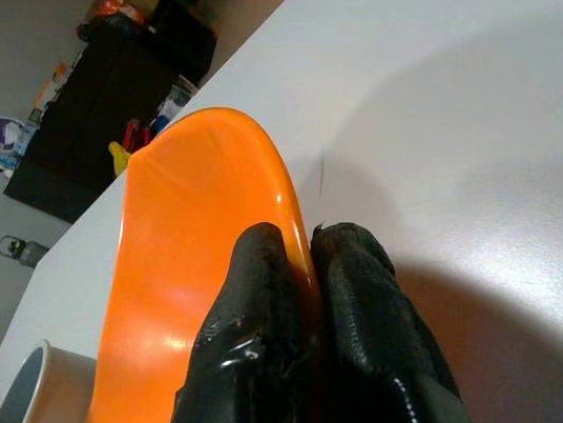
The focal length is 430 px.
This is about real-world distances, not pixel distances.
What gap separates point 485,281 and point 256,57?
33.8 cm

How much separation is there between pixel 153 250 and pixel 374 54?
0.555 feet

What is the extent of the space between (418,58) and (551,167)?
105 millimetres

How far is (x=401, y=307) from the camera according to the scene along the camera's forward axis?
67 mm

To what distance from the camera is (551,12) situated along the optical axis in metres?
0.17

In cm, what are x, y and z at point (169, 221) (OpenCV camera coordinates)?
(-5.1, 0.5, 19.2)

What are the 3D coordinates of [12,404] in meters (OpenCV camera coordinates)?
(-0.173, 0.124, 0.273)

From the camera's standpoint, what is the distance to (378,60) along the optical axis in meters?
0.25

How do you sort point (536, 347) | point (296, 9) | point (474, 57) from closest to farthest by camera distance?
point (536, 347) → point (474, 57) → point (296, 9)

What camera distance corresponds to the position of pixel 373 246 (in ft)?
0.28

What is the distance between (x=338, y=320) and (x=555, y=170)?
0.11 metres

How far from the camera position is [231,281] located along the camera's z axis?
0.243 ft

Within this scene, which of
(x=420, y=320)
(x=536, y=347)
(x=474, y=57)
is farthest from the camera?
(x=474, y=57)

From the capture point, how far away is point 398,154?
0.660 ft

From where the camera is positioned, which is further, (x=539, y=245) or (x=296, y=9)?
(x=296, y=9)

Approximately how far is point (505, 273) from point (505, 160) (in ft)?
0.14

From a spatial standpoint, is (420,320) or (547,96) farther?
(547,96)

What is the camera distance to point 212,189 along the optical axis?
0.16 m

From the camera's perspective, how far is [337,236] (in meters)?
0.09

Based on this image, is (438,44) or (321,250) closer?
(321,250)

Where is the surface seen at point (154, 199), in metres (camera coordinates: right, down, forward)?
(-0.057, -0.005, 0.192)

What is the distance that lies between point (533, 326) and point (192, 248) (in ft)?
0.42

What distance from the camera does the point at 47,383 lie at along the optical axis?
246mm
